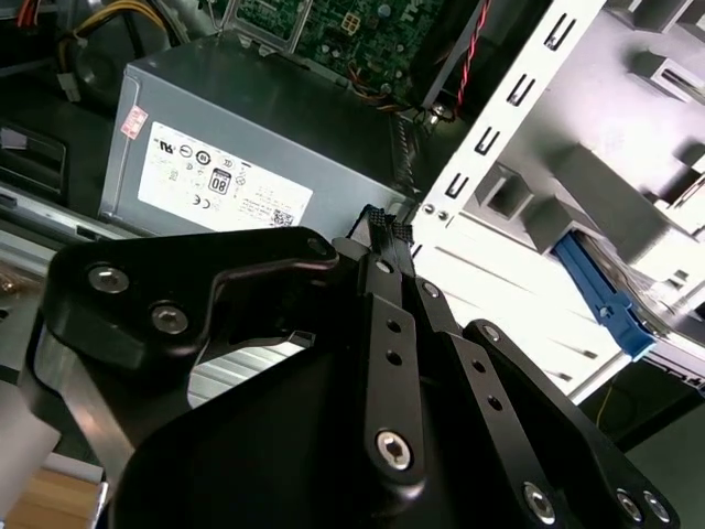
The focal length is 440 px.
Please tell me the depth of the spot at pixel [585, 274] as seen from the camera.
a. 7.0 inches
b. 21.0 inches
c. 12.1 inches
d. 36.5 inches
c
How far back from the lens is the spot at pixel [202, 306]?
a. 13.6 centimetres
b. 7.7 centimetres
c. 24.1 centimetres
b
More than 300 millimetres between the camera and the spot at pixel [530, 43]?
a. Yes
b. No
b
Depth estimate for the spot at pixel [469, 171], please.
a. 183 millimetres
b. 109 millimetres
a
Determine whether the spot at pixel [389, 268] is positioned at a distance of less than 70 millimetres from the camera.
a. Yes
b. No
b
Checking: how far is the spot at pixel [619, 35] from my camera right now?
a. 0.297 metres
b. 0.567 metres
a
